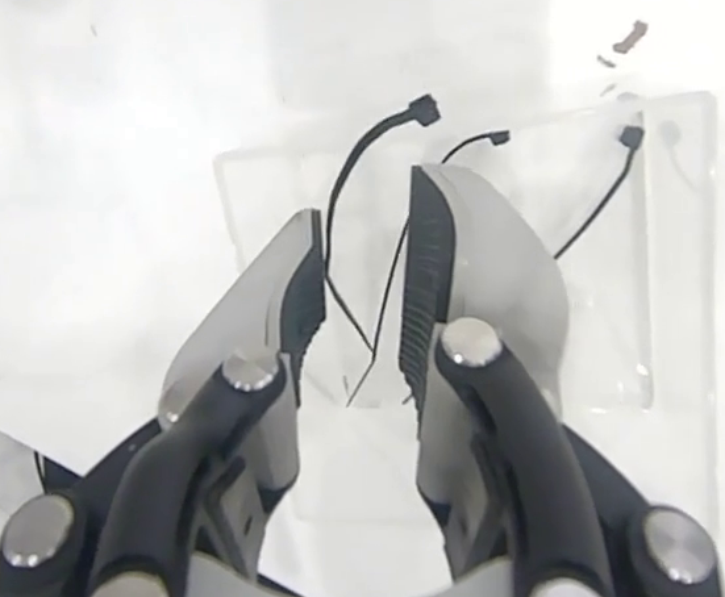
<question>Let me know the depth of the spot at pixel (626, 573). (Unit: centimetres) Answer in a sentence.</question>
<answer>The z-distance from the camera to the spot at pixel (626, 573) is 7.1 cm.</answer>
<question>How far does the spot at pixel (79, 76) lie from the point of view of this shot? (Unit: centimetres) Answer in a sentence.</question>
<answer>The depth of the spot at pixel (79, 76) is 16.2 cm.</answer>
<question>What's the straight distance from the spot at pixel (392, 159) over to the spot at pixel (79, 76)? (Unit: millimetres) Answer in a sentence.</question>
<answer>The actual distance between the spot at pixel (392, 159) and the spot at pixel (79, 76) is close to 96 mm.</answer>
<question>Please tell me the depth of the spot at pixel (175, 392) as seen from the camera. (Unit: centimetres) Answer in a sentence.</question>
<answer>The spot at pixel (175, 392) is at a depth of 8.9 cm.</answer>
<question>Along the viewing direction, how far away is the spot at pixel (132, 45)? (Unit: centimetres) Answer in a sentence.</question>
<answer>In this image, the depth of the spot at pixel (132, 45) is roughly 15.4 cm.</answer>
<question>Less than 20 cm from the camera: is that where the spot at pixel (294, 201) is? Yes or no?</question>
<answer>Yes</answer>
